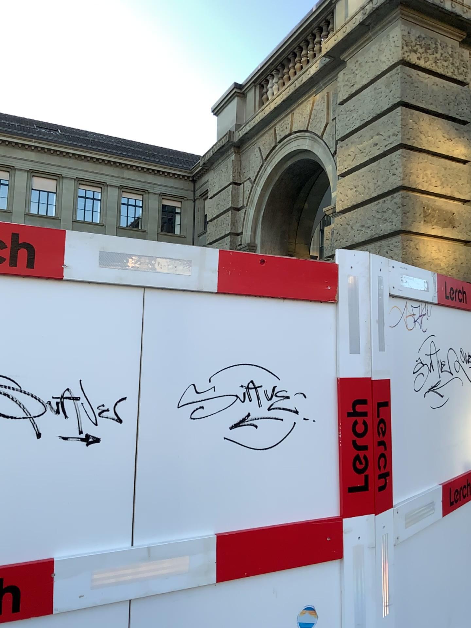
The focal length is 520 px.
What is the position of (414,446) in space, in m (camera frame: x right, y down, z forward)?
(0.85, 0.65, 2.45)

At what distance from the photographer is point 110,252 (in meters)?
1.61

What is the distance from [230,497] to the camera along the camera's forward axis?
1.78 meters

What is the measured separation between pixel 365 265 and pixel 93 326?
1.13 meters

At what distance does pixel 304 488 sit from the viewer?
1.85m

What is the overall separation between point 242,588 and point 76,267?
1.18 metres

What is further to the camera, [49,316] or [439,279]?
[439,279]

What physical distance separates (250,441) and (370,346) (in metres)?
0.68

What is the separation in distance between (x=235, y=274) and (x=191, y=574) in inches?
39.4

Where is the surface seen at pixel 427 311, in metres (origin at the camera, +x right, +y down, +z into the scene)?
(0.93, 0.02, 2.51)

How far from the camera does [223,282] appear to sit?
1764 mm

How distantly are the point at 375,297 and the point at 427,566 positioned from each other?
1.26 meters

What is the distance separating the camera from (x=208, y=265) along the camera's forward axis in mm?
1750

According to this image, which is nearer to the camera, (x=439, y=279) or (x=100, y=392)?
(x=100, y=392)

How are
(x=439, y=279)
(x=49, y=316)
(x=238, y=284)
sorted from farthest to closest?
(x=439, y=279) > (x=238, y=284) > (x=49, y=316)

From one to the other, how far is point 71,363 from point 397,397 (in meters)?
1.40

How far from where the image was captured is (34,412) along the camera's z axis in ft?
4.96

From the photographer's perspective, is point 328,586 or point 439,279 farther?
point 439,279

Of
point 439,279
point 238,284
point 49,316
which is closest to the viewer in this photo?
point 49,316

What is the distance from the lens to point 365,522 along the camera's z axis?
6.56 feet

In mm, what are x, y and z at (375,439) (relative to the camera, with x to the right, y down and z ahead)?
(572, 536, 2121)

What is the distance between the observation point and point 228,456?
5.85ft

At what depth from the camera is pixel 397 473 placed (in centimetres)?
225
